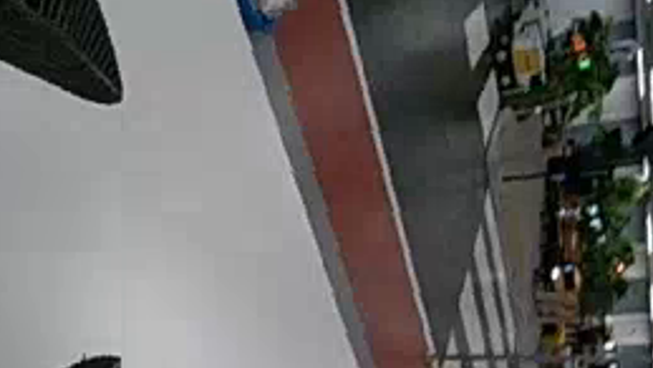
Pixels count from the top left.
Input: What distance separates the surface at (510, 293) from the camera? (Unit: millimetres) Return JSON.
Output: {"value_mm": 6769}
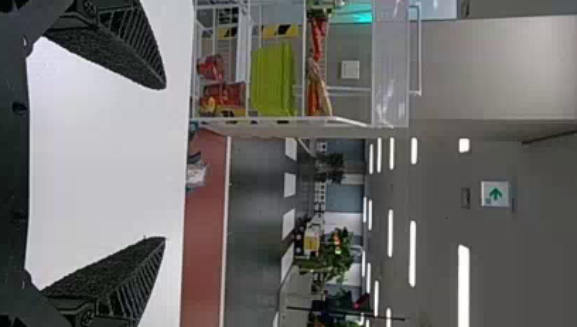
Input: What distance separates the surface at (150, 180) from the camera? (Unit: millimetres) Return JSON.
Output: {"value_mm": 445}
